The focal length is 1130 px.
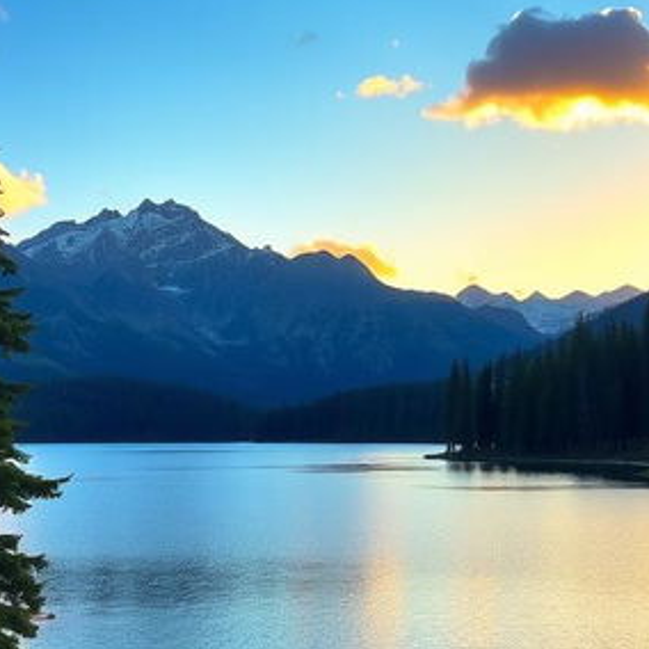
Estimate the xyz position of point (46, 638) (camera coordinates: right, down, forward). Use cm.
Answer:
(-1199, 1353, 5036)

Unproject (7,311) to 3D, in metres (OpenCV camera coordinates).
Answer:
(-6.01, -0.26, 21.71)

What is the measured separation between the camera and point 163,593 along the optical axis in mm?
63496

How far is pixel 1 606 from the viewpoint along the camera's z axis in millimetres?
22045

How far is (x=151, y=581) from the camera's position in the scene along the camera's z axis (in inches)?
2680

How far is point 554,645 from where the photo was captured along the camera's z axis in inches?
1841

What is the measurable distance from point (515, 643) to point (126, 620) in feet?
62.0

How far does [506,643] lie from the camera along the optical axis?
4734cm

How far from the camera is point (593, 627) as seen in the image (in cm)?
5032

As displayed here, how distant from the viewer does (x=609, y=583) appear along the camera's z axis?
61036 millimetres

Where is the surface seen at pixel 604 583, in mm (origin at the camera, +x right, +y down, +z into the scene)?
(15045, 13839, 61201)

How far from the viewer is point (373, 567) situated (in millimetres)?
70794

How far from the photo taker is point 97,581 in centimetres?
6869
